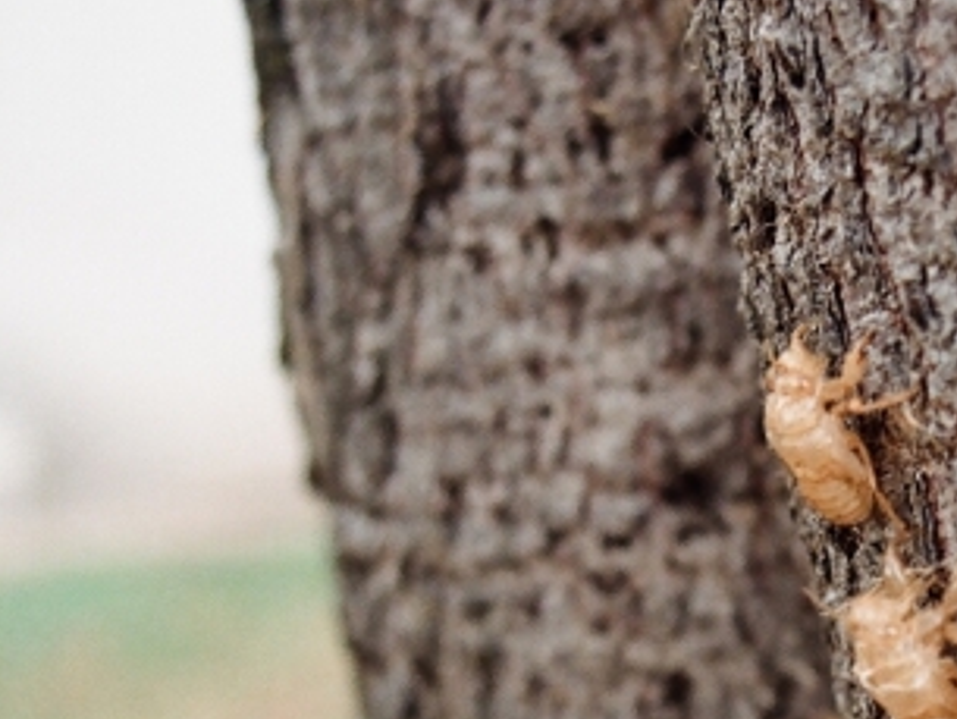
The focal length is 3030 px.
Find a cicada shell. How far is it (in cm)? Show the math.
Position in the image: (823, 431)
Edge pixels: (795, 331), (855, 525)
Span in pixels = √((855 - 795)² + (525 - 331)²) = 203 px
True span ≈ 2.6 cm
Depth = focal length × true span / span in pixels = 3030 × 2.6 / 203 = 38.8 cm
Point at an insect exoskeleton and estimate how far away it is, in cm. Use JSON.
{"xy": [927, 660], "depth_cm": 36.8}
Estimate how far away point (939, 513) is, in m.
0.376
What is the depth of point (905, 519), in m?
0.382
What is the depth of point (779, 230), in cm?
38.6
